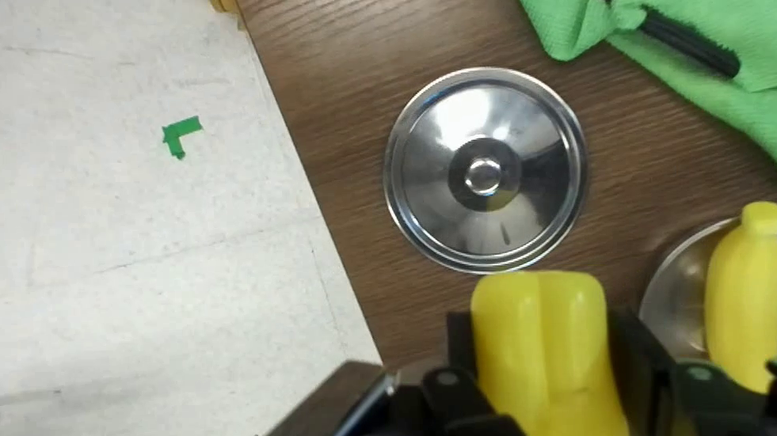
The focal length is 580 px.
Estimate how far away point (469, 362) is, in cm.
13.6
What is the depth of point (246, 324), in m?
1.011
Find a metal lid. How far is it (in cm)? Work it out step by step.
Position in the image: (487, 229)
Opposite edges: (384, 170), (585, 170)
Apparent span = 585 - 384 = 201 px
Physical span: about 9.5 cm
Distance = focal length * physical span / apparent span = 580 * 9.5 / 201 = 27.4 cm
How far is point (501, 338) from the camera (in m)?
0.157
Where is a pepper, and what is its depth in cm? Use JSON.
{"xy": [540, 355], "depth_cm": 15.8}
